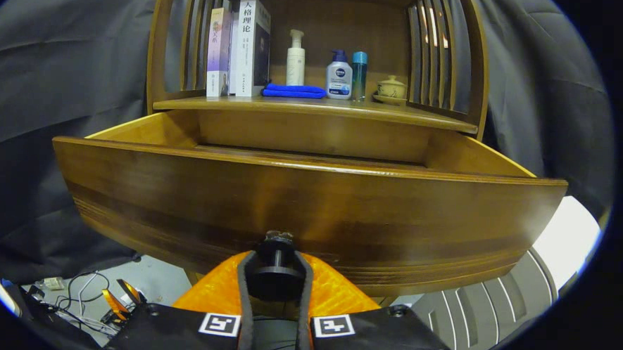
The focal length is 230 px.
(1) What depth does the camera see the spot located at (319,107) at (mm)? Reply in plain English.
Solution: Depth: 300 mm.
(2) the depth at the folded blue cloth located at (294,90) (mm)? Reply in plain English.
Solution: Its depth is about 459 mm.
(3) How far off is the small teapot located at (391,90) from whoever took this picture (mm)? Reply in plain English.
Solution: The small teapot located at (391,90) sits about 509 mm away.
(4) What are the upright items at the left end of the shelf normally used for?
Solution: Reading
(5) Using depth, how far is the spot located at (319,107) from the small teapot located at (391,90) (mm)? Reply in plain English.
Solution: Around 310 mm.
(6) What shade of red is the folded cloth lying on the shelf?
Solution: Blue
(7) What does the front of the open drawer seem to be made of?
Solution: It seems to be made of polished brown wood.
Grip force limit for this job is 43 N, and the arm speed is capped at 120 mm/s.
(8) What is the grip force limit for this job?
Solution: The grip force limit is 43 N.
